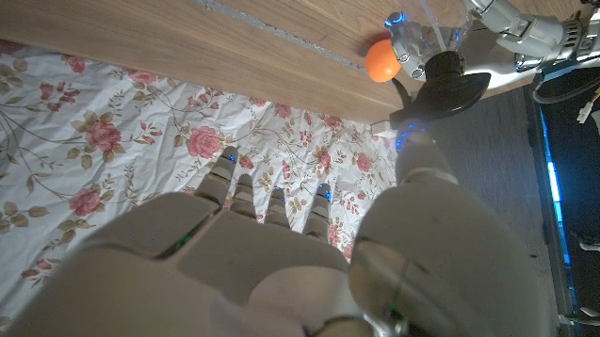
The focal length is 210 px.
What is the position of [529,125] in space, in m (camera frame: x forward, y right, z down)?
(1.398, 1.541, -0.264)

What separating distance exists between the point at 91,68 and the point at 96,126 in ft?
0.373

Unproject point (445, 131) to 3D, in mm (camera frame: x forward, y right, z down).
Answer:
(1800, 1254, -292)

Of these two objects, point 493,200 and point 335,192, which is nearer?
point 335,192

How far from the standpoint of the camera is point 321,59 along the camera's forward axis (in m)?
0.490

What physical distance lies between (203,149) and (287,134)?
0.837 ft

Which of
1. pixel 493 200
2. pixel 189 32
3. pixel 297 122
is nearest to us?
pixel 189 32

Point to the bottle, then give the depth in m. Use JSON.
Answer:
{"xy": [439, 77], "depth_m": 0.207}

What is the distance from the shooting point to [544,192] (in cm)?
130.1

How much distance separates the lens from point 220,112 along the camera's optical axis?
23.06 inches

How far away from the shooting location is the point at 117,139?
457 millimetres

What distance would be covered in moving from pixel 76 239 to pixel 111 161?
0.148 metres

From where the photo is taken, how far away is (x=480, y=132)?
160.3 cm

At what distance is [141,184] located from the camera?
1.538ft

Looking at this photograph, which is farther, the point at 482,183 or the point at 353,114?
the point at 482,183

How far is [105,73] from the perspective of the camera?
1.516 feet

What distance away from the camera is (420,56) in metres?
0.238

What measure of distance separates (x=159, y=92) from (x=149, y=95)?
0.023 meters
